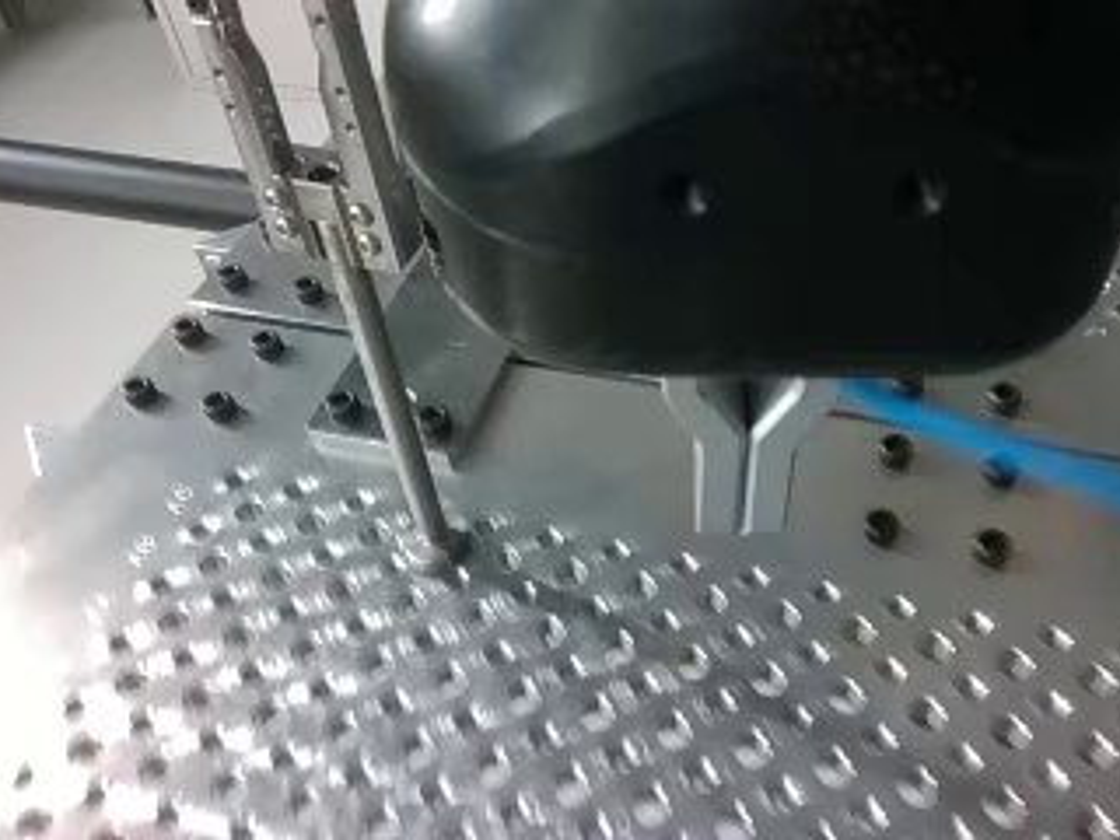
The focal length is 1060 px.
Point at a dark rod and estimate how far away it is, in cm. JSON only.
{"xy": [152, 190], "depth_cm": 48.7}
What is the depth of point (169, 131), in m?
1.754
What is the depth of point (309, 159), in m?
0.214
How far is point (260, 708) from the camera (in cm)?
27.2
